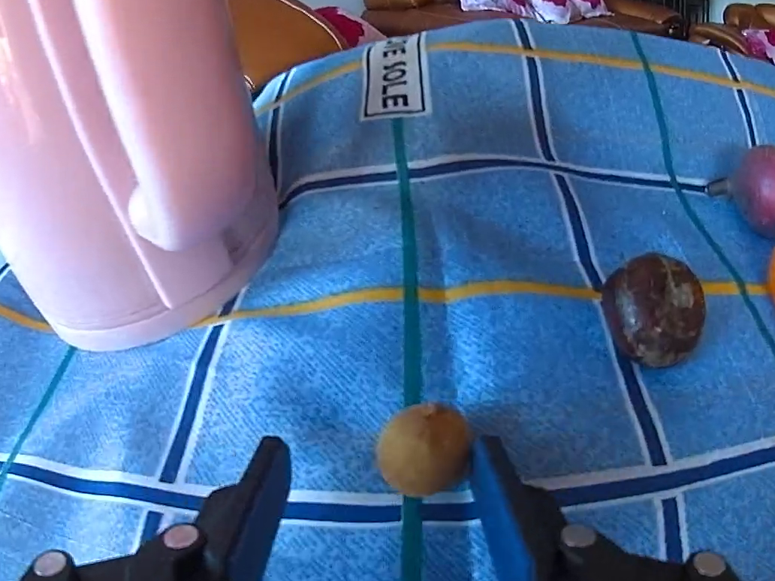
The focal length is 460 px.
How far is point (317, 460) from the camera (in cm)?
13.5
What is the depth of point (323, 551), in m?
0.116
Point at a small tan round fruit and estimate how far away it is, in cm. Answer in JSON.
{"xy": [423, 448], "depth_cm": 11.7}
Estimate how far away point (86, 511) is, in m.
0.125
